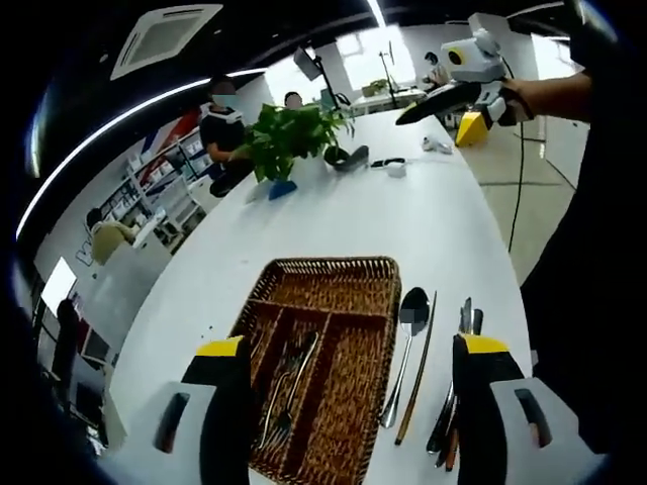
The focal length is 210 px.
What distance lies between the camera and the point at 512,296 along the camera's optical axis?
250 millimetres

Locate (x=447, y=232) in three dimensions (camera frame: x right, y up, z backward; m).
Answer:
(0.199, 0.032, -0.384)

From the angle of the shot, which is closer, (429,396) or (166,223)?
(429,396)

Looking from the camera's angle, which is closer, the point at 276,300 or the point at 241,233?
the point at 276,300

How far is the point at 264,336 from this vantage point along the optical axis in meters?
0.330

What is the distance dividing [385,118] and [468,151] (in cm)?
156.1

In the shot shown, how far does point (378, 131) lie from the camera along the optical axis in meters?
1.026

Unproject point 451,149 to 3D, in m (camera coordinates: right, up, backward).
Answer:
(0.369, 0.347, -0.619)

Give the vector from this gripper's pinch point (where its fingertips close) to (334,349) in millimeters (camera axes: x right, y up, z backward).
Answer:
(-13, -92, -158)

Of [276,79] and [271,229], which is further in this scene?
[276,79]

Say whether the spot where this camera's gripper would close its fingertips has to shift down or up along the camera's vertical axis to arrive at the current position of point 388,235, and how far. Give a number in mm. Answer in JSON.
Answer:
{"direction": "up", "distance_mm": 77}

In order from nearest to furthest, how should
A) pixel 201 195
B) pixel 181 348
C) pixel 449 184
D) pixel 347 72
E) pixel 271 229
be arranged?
1. pixel 181 348
2. pixel 449 184
3. pixel 271 229
4. pixel 201 195
5. pixel 347 72

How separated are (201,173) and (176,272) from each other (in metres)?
4.633

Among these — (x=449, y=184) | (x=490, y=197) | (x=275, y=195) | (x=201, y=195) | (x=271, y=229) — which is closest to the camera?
(x=449, y=184)

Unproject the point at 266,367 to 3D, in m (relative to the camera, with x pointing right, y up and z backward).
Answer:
(-0.116, -0.174, -0.267)

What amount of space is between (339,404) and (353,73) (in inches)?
215.96

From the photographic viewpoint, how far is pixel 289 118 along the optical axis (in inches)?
20.62

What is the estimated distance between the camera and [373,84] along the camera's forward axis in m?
3.024

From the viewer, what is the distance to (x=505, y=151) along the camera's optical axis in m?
1.938

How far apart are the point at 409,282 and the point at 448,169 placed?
417 mm

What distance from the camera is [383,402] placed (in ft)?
0.690

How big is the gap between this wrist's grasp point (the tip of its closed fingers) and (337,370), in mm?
178

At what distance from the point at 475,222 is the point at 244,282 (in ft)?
1.732

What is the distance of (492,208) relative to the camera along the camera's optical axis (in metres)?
1.374

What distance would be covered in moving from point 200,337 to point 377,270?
0.411 meters

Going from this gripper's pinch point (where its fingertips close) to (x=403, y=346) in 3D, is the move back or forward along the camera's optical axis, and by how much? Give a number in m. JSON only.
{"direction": "forward", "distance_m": 0.137}

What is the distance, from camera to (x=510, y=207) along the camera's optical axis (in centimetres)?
131.9
